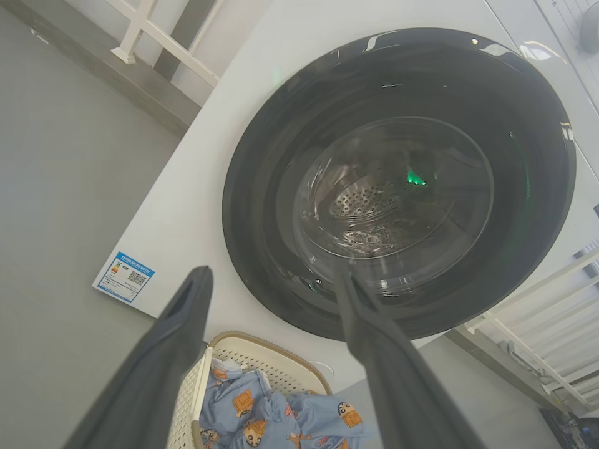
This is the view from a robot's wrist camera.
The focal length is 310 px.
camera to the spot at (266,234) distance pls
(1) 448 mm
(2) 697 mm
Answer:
(1) 448 mm
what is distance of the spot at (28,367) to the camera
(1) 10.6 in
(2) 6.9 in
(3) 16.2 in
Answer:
(3) 16.2 in
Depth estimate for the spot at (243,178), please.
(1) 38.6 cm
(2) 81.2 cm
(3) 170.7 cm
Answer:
(1) 38.6 cm
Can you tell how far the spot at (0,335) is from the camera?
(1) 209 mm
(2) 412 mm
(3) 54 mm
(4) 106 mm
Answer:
(2) 412 mm
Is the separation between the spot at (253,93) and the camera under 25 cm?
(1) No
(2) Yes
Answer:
(1) No
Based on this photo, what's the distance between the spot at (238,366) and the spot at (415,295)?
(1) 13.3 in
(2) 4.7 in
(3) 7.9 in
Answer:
(1) 13.3 in
